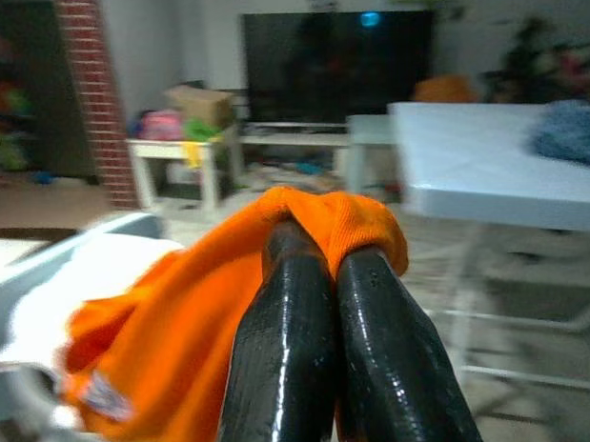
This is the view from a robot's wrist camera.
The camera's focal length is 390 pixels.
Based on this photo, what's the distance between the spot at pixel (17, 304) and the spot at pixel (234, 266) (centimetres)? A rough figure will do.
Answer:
61 cm
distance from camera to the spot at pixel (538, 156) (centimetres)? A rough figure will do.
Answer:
69 cm
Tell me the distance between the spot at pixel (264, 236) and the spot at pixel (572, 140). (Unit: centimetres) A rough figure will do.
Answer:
72 cm
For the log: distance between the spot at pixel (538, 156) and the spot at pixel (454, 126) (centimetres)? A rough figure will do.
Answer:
27 cm
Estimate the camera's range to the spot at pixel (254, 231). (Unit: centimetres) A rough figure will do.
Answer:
11 cm
